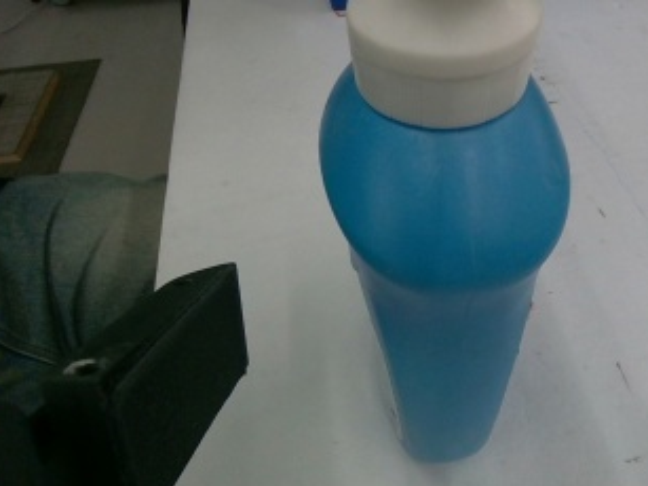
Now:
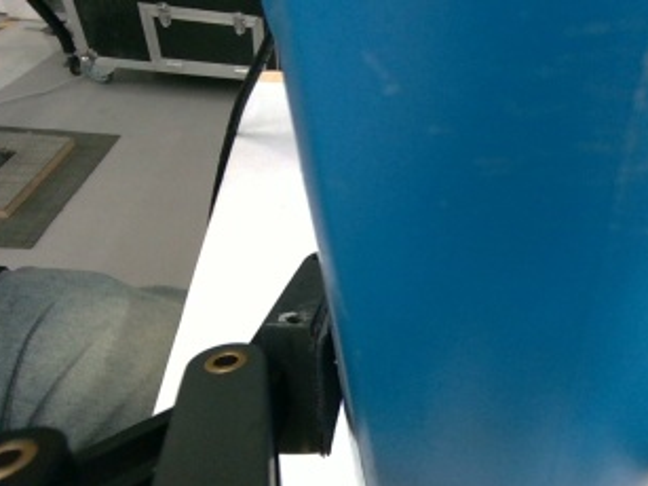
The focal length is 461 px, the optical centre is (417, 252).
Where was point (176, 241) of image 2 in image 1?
hidden
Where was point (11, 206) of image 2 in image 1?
[20, 149]
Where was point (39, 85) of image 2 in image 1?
[3, 20]
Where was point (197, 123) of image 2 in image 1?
[174, 31]
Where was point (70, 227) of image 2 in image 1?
[81, 160]
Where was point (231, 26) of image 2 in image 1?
out of view
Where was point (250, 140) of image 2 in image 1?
[206, 4]
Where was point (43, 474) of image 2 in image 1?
on the gripper
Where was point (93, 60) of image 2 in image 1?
out of view
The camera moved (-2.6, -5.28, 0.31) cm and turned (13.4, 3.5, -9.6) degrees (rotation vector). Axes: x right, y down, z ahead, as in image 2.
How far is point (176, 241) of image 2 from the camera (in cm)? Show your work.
Match in image 1: hidden, so can't triangulate
Depth: about 128.3 cm
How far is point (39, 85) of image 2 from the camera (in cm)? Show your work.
Match in image 1: (3, 20)
Lens distortion: small
Without the rotation = (3, 20) rotated by (-13.4, -3.5, 9.6) degrees = (30, 72)
Shift in y = 72 - 85 = -13 px
Pixels from centre = 72 - 252 = -180 px
Depth = (focal length * move down - pixels from centre * move ahead) / shift = (461 * (-5.28) - (-180) * 0.31) / (-13) = (-2434.08 - (-55.8)) / (-13) = -2378.28 / (-13) = 182.9 cm
